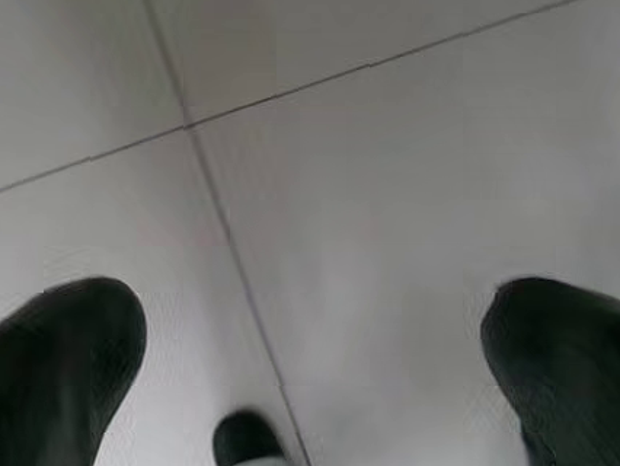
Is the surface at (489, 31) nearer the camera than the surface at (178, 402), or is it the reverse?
The surface at (178, 402) is closest.
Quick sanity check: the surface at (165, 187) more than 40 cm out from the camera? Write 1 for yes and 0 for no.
1
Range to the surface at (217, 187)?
Close to 65.8 cm.
